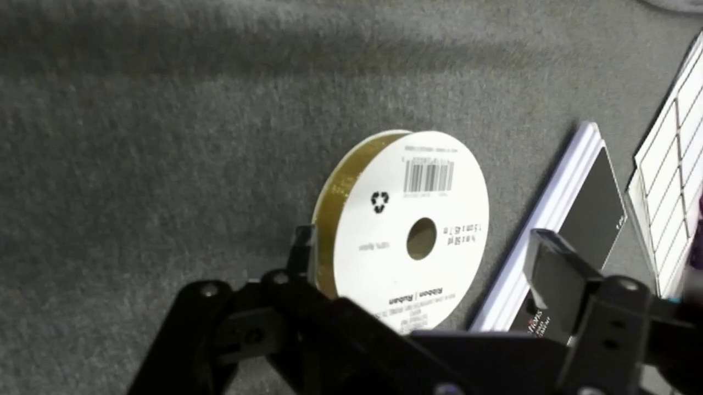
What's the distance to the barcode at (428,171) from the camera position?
The barcode at (428,171) sits about 18 cm away.
